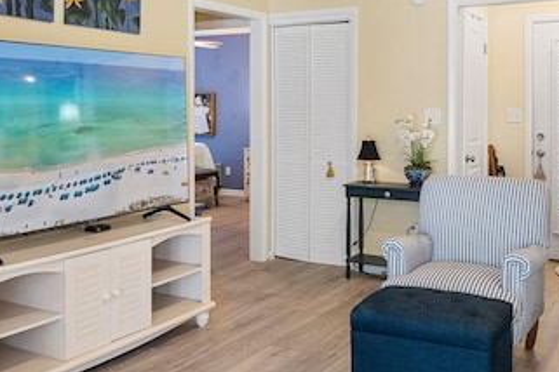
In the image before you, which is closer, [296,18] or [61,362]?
[61,362]

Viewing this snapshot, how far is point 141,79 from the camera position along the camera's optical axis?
3697mm

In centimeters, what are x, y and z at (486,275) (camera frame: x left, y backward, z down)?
(-106, -329, 45)

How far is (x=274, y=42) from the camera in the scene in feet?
18.0

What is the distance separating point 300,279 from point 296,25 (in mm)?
2130

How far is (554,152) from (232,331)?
3211 mm

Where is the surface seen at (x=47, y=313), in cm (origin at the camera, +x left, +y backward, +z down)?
(112, -318, 61)

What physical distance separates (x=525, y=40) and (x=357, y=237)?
7.38 ft

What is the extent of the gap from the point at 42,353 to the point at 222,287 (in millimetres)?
1787

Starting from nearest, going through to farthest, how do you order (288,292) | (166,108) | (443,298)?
(443,298) < (166,108) < (288,292)

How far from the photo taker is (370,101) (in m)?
5.15

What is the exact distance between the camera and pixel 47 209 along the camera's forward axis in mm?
3204

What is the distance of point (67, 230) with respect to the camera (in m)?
3.64

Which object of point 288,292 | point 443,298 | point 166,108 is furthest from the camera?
point 288,292

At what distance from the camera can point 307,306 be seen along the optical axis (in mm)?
4416

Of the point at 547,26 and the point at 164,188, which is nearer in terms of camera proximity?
the point at 164,188

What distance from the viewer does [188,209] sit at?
453 centimetres

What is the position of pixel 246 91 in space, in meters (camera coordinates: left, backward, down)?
(0.49, -9.44, -1.43)

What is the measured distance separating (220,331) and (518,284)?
178 cm

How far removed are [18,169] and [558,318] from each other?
3321 mm

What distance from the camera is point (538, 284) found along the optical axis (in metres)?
3.42

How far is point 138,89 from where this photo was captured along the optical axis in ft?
12.0

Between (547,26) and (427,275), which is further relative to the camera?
(547,26)
